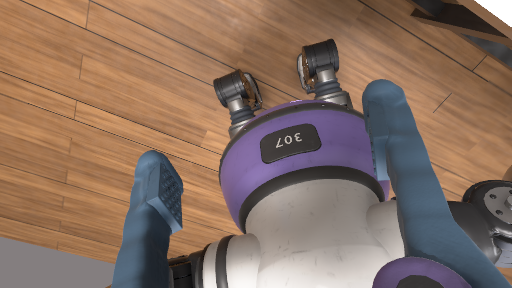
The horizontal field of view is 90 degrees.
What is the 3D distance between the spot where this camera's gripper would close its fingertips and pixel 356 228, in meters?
0.284

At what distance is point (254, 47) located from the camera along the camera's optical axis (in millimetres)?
1248

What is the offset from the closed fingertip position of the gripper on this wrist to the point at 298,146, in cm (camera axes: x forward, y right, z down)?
(34.4, 7.5, 0.7)

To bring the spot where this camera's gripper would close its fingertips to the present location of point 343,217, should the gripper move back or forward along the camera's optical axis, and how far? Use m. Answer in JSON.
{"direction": "forward", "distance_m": 0.235}

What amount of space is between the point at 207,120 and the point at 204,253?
3.587 ft

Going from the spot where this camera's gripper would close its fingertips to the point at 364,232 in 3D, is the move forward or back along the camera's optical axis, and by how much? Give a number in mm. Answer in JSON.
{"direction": "forward", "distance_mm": 217}

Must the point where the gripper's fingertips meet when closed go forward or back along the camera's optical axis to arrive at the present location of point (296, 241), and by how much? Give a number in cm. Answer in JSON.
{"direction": "forward", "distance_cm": 22.3}

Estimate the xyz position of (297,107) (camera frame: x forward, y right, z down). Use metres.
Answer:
(0.572, 0.092, -0.081)

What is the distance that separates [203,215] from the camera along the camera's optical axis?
187.0cm

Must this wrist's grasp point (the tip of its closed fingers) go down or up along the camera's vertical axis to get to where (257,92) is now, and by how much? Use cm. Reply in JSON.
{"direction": "up", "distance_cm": 26.0}

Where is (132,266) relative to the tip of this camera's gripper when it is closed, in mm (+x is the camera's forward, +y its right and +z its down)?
(-54, -43, 41)

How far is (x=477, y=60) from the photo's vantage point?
130.0 centimetres

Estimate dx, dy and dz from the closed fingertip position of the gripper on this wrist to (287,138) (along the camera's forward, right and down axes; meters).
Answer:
(0.368, 0.058, -0.008)

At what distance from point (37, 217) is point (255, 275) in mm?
2183

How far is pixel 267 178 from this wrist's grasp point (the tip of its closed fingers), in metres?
0.339

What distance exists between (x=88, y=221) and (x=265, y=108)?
1.553 m

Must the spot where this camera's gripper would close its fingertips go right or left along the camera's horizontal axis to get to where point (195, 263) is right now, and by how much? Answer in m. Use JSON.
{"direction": "left", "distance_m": 0.105}

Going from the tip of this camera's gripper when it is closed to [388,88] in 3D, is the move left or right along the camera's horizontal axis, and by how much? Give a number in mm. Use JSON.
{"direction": "right", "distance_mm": 52}

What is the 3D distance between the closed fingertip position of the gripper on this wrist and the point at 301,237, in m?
0.267

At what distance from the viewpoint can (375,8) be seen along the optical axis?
3.826ft
